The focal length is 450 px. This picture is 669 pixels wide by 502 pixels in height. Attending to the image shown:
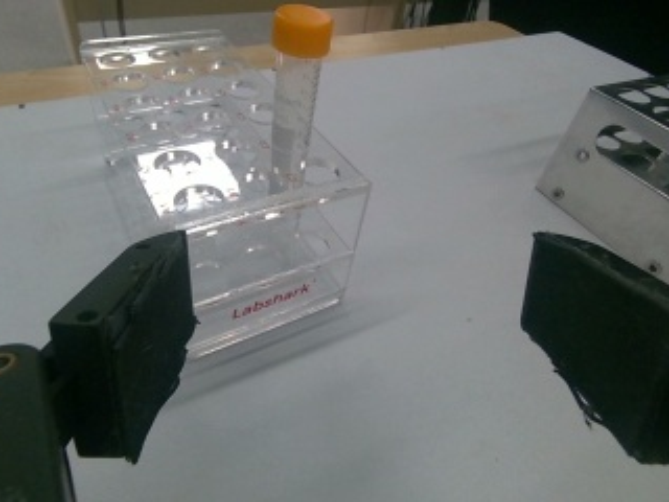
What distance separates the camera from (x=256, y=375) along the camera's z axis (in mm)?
187

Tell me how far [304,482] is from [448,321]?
10.3 cm

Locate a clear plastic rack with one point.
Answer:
(272, 279)

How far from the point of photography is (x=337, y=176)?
0.174 meters

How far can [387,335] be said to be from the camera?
212mm

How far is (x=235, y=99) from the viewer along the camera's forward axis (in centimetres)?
21.0

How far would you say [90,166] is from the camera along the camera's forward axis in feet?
0.883

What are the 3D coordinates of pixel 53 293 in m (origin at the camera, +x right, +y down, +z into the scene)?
(-0.129, 0.020, 0.200)

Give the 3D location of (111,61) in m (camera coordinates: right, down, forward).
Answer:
(-0.112, -0.095, 0.220)

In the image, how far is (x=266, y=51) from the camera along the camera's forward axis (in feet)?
1.540

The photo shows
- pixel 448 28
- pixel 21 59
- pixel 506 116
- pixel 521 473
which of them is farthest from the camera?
pixel 21 59

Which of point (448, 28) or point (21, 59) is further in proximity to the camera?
point (21, 59)

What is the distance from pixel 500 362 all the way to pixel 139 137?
18.5 centimetres

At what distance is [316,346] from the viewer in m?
0.201

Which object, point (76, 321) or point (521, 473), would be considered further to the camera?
point (521, 473)

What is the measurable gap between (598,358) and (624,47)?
4.087 ft

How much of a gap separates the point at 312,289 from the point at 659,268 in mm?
200

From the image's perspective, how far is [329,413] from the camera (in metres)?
0.180
